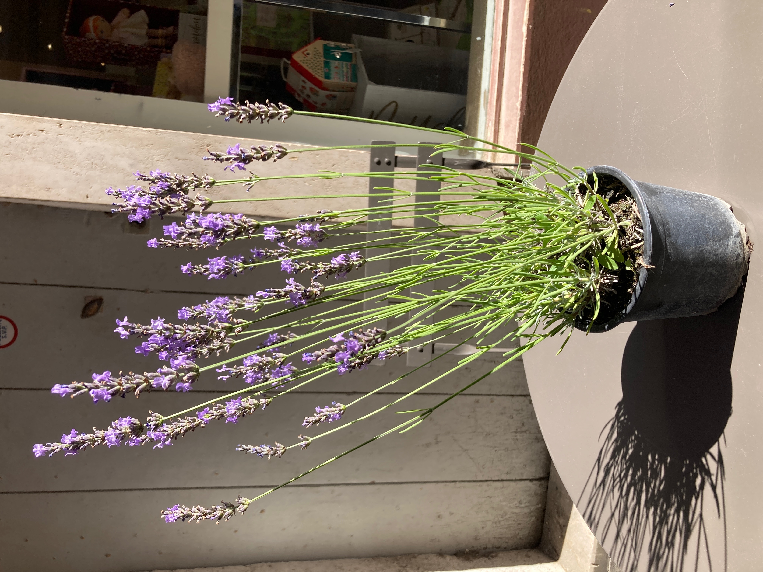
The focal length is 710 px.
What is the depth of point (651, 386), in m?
0.677
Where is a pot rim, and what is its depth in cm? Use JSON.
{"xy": [644, 256], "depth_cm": 58.5}
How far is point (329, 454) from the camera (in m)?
1.450
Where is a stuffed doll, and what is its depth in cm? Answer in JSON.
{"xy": [127, 30], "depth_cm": 139.0}
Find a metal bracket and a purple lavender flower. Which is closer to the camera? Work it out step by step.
Metal bracket: pixel (420, 222), depth ≈ 104.2 cm
Purple lavender flower: pixel (151, 427), depth ≈ 56.2 cm
Compare the depths: 56.2 < 104.2
Closer: purple lavender flower
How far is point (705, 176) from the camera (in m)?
0.646
